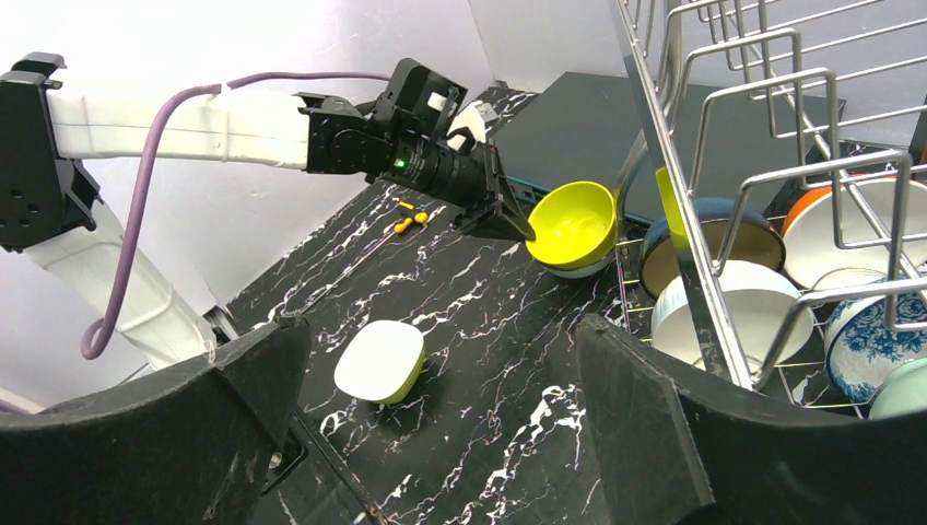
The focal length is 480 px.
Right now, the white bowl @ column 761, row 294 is 311 millimeters from the gripper tips.
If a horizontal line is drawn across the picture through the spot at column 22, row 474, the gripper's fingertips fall above it.
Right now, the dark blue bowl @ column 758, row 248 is 365 millimeters from the gripper tips.
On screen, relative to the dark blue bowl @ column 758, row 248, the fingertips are lower.
